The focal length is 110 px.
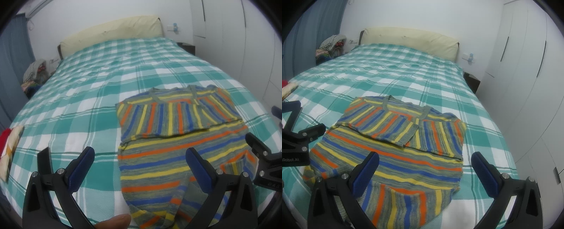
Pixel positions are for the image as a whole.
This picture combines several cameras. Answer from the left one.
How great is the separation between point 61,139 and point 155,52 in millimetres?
1012

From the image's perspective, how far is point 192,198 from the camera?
14.0 centimetres

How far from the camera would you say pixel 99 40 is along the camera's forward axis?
3.907ft

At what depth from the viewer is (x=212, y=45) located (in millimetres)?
1053

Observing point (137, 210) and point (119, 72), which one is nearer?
point (137, 210)

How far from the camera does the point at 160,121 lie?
0.289 metres

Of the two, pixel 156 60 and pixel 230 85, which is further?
pixel 156 60

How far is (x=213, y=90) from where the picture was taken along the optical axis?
342 millimetres

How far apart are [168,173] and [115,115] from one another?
22.7 cm

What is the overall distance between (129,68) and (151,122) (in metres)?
0.459

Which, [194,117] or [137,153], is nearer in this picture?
[137,153]

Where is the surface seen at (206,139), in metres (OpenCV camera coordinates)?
(0.163, 0.055, 0.226)

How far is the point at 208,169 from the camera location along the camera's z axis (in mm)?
63

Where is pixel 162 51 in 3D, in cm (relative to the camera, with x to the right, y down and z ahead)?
(21.9, -62.1, 88.0)

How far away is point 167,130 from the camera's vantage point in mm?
267

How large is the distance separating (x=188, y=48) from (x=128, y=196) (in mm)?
1760

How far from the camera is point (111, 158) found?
23.2 cm
